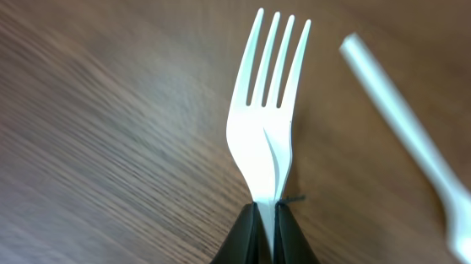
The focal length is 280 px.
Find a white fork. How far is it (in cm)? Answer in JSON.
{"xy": [257, 122], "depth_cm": 14.8}
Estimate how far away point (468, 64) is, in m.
0.168
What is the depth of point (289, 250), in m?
0.062
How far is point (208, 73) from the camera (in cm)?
15.1
